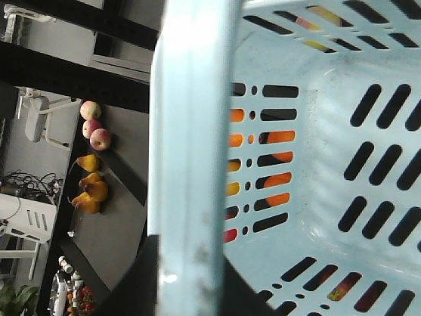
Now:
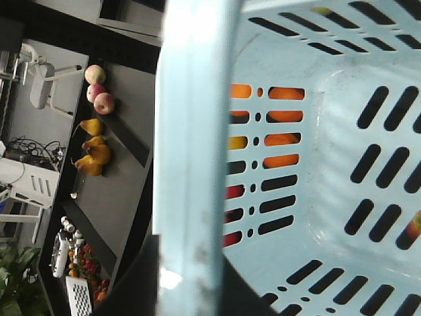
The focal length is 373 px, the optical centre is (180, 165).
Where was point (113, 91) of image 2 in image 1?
[109, 126]
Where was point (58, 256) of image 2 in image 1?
[56, 299]
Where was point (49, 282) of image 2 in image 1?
out of view
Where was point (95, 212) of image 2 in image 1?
[94, 251]
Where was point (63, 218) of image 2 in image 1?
[61, 258]
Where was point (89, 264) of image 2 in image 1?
[89, 308]
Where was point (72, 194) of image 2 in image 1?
[69, 232]
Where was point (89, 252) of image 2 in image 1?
[89, 295]
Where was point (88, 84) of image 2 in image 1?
[84, 120]
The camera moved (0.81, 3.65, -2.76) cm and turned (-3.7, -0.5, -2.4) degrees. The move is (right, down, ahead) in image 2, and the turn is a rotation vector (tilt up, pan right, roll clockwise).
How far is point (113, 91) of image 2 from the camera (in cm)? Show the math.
Same point in image 1: (109, 126)
Lens distortion: small
Corrected for the turn = (109, 126) rotated by (3.7, 0.5, 2.4) degrees = (114, 99)
Parallax in y = 99 - 91 = 8 px, too small to triangulate
Depth by eye ≈ 143.3 cm
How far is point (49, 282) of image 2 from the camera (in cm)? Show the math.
Same point in image 1: out of view, so can't triangulate
Depth by eye ≈ 163.5 cm
